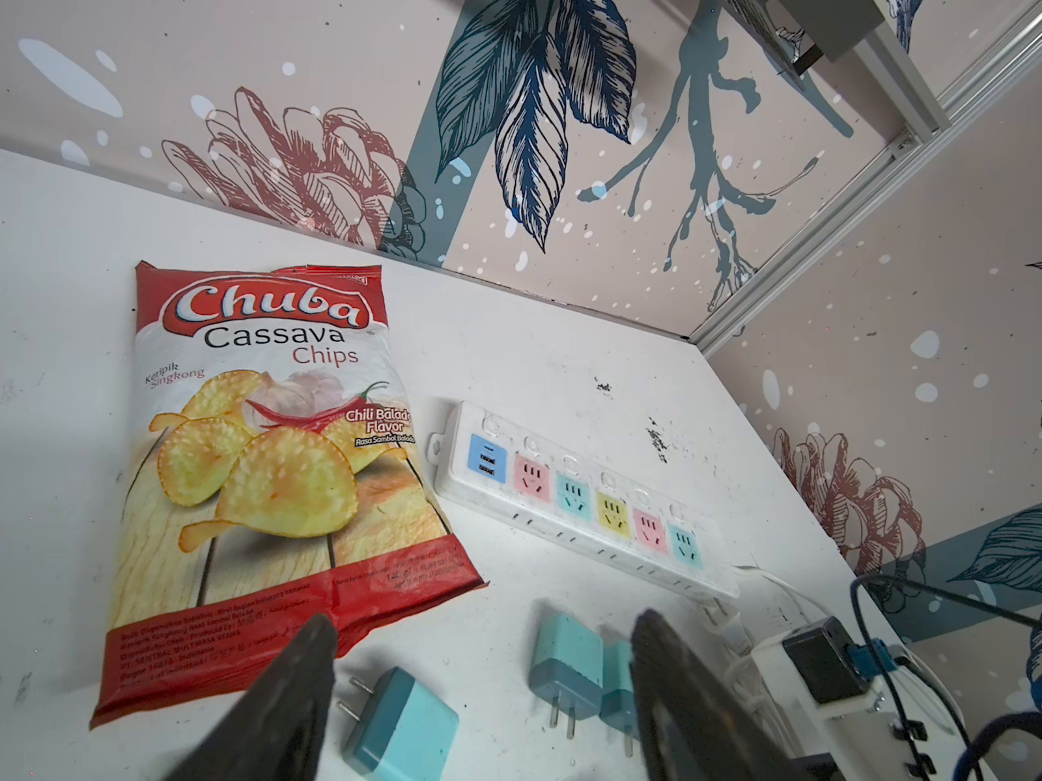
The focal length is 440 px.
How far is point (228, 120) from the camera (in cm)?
40.9
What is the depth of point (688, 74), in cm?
50.2
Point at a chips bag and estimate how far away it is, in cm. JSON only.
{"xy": [282, 522], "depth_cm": 23.7}
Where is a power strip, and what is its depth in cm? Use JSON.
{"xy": [504, 470], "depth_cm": 35.3}
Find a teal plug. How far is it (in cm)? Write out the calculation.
Position in the image: (400, 741)
Edges: (356, 723), (457, 723)
Size in pixels = 457 - 356 = 101 px
Real size ≈ 5.2 cm
Distance = focal length · real size / size in pixels = 440 · 5.2 / 101 = 22.7 cm
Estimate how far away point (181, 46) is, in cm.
36.4
